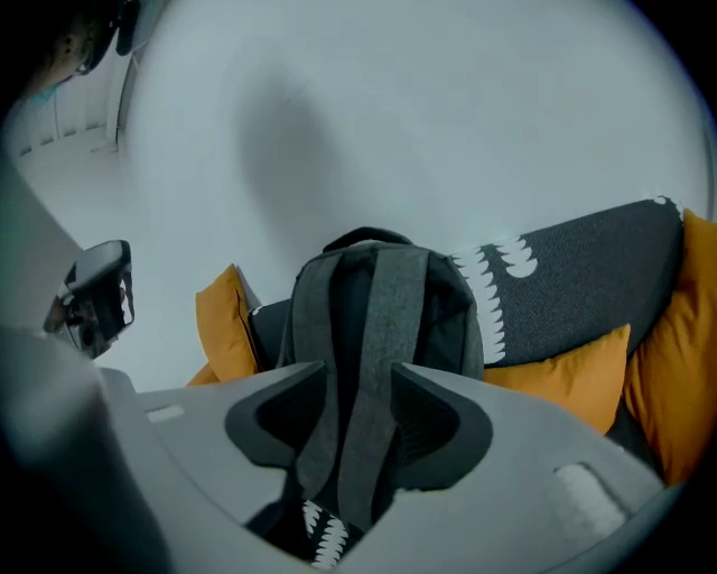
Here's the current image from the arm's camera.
Q1. Report the depth value at the point at (x=211, y=261). In meters, please. Number only.
A1. 0.478

Q2. Could you figure out which of the point at (x=350, y=167) and the point at (x=485, y=192) is farther away?
A2. point at (x=350, y=167)

Q3. So how far away from us is the point at (x=215, y=205) in this picture? In meters, please. Number only.
A3. 0.359

